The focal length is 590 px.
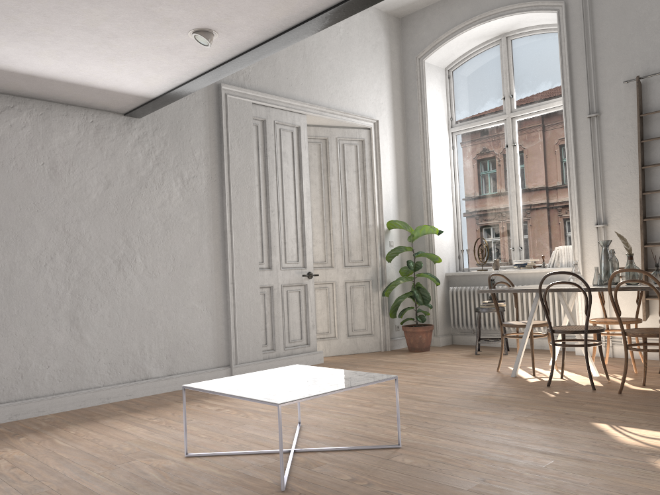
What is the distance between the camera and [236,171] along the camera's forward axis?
5943 mm

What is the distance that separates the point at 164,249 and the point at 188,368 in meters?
1.12

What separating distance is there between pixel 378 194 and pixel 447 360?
230 centimetres

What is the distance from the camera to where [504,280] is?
7.20 m

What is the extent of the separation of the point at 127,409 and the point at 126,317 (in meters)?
0.83

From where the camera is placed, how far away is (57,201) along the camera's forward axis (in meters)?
4.70

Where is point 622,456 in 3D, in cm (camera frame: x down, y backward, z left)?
(104, -290, -145)

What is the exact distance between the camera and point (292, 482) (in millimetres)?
2758

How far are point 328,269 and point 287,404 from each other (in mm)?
4461

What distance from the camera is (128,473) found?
300 cm

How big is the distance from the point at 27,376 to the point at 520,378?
4016 millimetres

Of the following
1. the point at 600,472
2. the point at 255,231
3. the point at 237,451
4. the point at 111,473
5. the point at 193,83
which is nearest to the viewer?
the point at 600,472

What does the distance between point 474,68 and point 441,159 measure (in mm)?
1260

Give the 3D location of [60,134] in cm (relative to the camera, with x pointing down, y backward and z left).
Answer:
(-91, -475, 218)

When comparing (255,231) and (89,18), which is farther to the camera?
(255,231)

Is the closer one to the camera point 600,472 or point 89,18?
point 600,472

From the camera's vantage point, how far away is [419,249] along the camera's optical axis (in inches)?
307

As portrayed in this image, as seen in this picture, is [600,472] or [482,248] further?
[482,248]

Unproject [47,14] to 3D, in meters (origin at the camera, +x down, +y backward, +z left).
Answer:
(-1.27, -3.22, 1.55)

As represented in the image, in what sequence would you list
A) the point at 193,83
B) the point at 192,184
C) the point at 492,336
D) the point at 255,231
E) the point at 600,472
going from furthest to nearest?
1. the point at 492,336
2. the point at 255,231
3. the point at 192,184
4. the point at 193,83
5. the point at 600,472

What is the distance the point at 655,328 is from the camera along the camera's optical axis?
448 centimetres

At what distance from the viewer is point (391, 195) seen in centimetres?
764

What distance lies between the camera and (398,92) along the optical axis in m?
7.89
